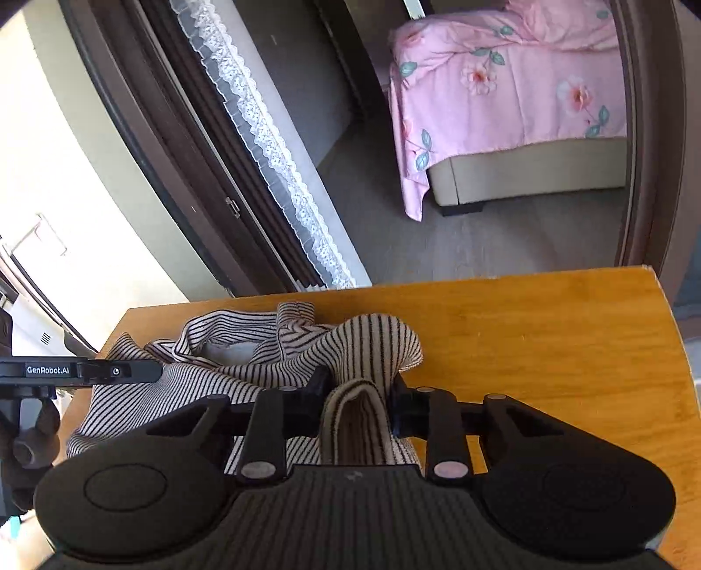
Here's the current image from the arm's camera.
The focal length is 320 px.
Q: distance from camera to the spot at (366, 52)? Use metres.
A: around 2.732 metres
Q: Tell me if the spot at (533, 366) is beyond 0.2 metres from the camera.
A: no
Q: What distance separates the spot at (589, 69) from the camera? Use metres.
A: around 0.564 metres
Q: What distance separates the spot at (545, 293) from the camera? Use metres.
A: around 0.158 metres
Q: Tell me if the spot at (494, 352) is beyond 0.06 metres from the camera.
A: yes
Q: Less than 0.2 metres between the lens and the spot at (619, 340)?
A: yes
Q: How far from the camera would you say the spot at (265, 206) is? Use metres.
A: around 0.664 metres
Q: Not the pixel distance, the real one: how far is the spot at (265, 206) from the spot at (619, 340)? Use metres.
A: around 0.668 metres
